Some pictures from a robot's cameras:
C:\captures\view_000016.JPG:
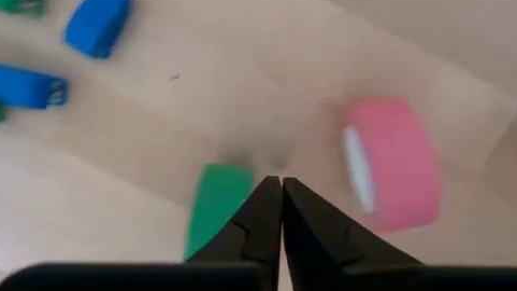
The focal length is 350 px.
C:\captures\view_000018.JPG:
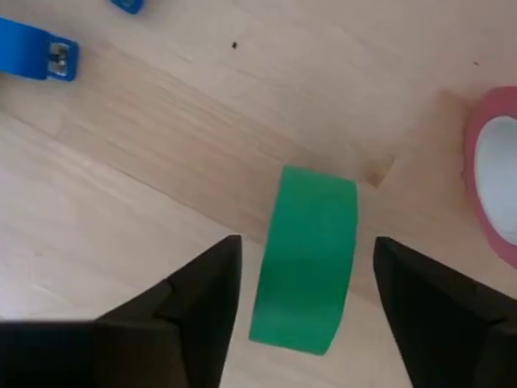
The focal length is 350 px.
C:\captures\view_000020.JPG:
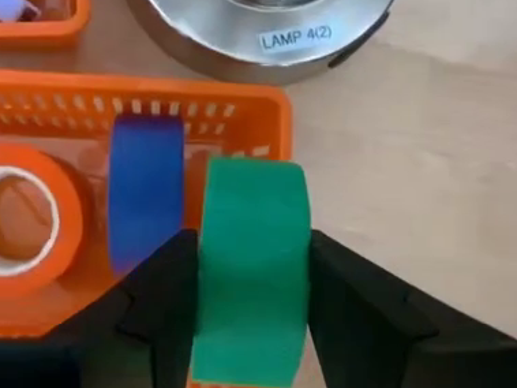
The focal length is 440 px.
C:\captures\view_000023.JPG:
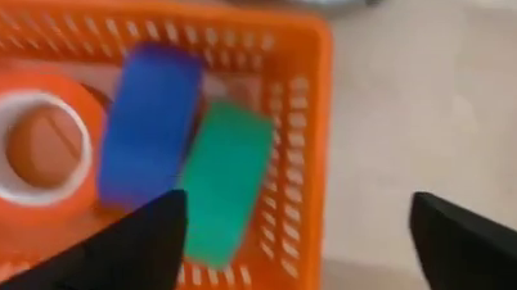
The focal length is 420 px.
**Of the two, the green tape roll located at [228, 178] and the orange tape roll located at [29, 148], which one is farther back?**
orange tape roll

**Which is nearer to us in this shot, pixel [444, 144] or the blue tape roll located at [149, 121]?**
blue tape roll located at [149, 121]

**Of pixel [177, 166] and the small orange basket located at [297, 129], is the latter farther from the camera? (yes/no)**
yes

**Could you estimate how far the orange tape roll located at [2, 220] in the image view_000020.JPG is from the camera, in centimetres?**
18.5

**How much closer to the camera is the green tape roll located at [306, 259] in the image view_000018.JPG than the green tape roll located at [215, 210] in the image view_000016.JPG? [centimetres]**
5.7

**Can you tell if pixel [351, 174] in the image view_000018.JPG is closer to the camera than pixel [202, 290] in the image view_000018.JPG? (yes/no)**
no

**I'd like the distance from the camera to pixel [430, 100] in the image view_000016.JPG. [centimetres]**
19.4

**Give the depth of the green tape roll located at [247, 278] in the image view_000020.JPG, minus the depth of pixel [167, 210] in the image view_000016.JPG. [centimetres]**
-11.9

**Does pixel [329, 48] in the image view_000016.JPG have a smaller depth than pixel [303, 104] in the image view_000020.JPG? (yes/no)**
yes

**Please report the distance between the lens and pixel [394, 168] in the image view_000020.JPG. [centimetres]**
23.2

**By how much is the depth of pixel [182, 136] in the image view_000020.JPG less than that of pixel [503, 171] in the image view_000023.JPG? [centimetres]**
7.3

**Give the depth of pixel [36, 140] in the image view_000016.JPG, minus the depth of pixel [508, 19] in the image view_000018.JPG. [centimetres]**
7.7

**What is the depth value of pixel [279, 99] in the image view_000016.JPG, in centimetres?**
19.5

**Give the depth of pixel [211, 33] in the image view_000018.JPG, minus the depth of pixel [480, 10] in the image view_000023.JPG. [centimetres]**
-8.0

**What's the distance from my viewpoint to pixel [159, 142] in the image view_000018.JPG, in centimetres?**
14.8

